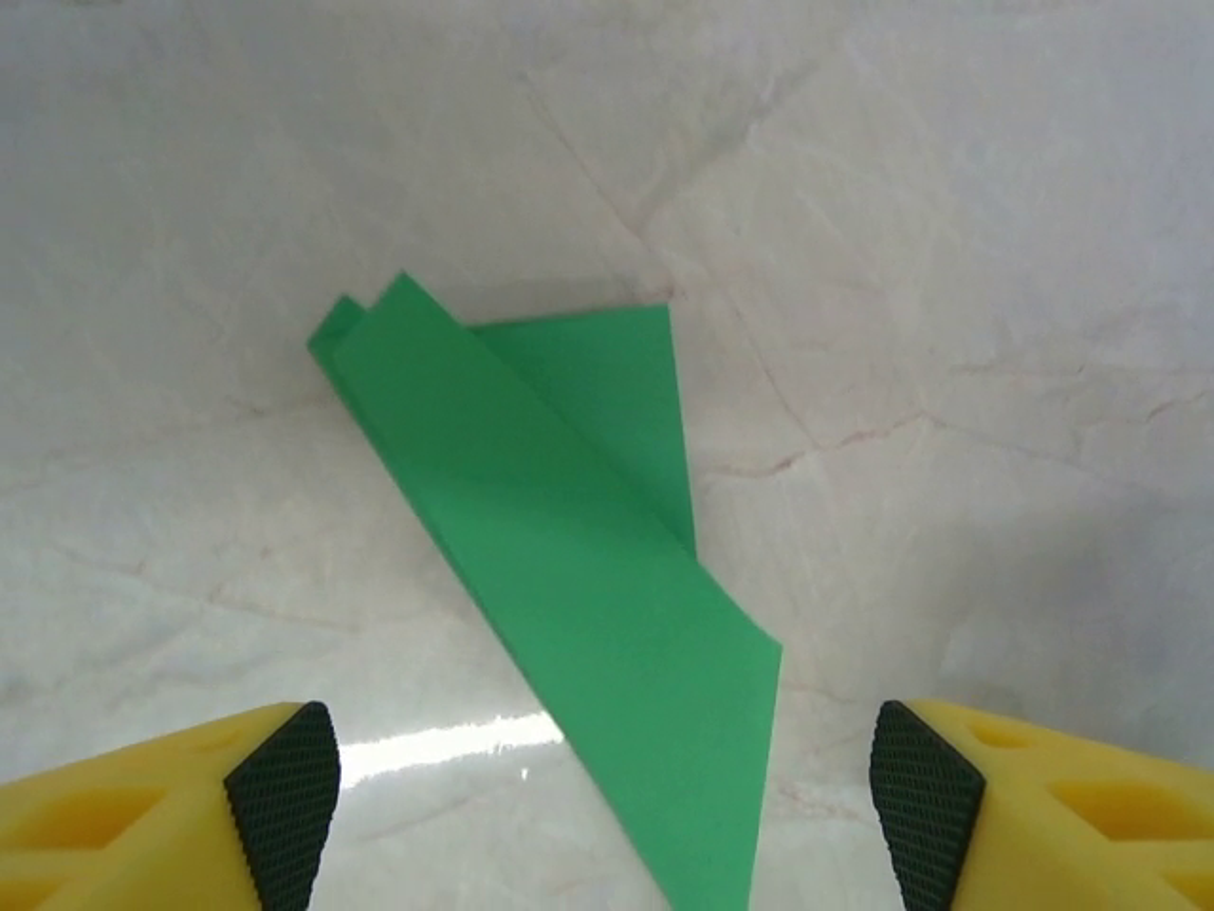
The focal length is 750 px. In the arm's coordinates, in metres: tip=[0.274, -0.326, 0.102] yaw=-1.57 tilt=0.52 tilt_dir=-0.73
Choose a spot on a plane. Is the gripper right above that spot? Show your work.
Plane: at (571, 551)
Spot straight below the gripper: (474, 594)
Offset right in the image ≈ 0.022 m
Offset up in the image ≈ 0.008 m
Image right, in the arm's axes = (cos(yaw), sin(yaw)) = (cos(-1.57), sin(-1.57)) = (0.001, -1.000)
Image up, in the arm's axes = (-sin(yaw), cos(yaw)) = (1.000, 0.001)
Move = offset right × image right + offset up × image up = 0.022 × (0.001, -1.000) + 0.008 × (1.000, 0.001) = (0.008, -0.022) m
Target = tip + move = (0.274, -0.326) + (0.008, -0.022) = (0.282, -0.348) m
Distance to move = √(0.008² + (-0.022)²) = 0.023 m
Lined up (within 0.02 m)? 0.023 ≥ 0.02, so no
